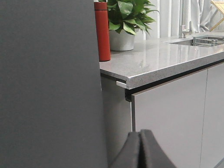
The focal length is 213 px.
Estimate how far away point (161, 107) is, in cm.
89.3
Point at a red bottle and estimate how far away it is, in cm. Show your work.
Pixel: (102, 30)
Edge pixels: (100, 1), (105, 60)
Size in pixels = sqrt((105 - 100)^2 + (60 - 1)^2) = 59 px
Real size: about 23.8 cm
Distance from the camera = focal length * real size / size in pixels = 213 * 23.8 / 59 = 85.9 cm
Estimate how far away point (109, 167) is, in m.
0.078
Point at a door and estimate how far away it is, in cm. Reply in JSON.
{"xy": [47, 86], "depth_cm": 55.7}
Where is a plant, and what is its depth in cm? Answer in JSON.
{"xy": [123, 10], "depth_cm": 101.9}
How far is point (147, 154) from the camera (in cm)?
8.7
